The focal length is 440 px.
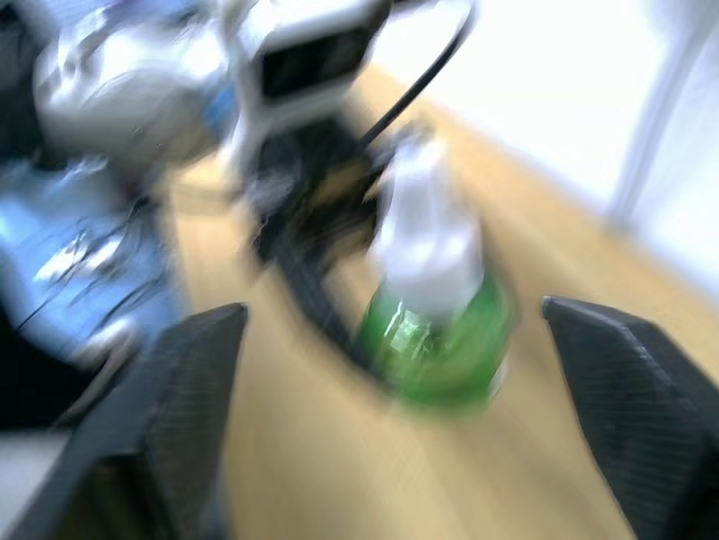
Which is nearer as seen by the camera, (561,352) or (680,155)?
(561,352)

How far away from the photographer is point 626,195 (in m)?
0.315

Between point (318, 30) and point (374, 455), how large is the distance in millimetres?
189

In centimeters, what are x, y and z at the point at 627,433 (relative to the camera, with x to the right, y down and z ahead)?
(4.3, 2.6, 6.9)

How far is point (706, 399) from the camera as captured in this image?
2.40 inches

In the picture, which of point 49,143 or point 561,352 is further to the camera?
point 49,143

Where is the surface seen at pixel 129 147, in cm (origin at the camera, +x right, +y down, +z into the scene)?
(-12.9, -6.8, 24.4)

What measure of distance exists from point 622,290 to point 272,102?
240 millimetres

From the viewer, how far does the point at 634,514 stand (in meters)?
0.067

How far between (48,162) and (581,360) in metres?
0.288

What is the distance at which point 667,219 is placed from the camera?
0.292 metres

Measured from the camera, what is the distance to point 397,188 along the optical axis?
0.354ft

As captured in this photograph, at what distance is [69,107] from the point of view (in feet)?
0.725

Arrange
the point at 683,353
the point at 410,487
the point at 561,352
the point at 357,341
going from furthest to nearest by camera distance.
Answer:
the point at 410,487
the point at 357,341
the point at 561,352
the point at 683,353

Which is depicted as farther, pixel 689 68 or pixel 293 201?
pixel 689 68

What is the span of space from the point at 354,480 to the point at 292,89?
17.8cm

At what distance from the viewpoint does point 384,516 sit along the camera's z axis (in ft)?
0.662

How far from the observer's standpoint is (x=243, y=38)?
14.2 centimetres

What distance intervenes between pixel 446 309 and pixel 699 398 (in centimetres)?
7.0

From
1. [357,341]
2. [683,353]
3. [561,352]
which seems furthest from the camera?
[357,341]

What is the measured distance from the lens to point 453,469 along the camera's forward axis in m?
0.210

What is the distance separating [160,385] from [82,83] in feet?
0.711

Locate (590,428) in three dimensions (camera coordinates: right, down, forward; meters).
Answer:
(0.042, 0.029, 0.079)
